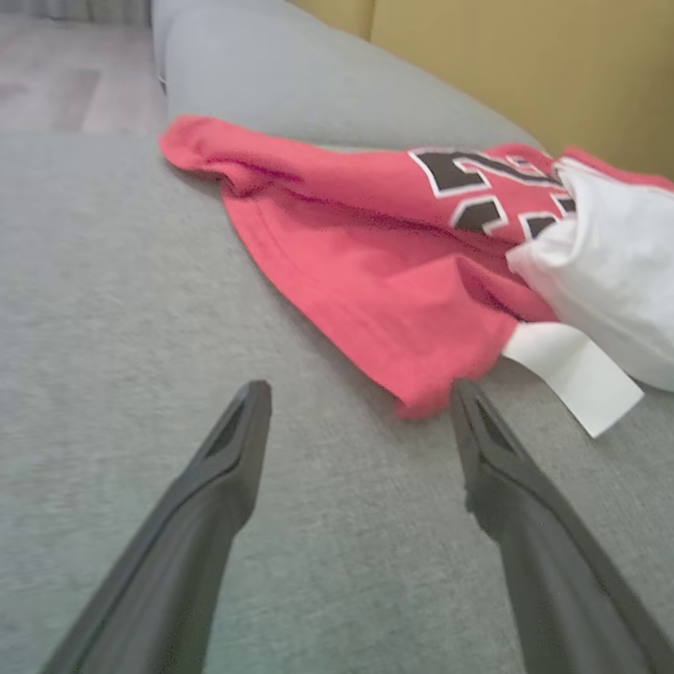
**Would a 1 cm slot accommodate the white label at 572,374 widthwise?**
No

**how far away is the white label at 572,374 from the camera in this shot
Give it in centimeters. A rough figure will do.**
Roughly 19 cm

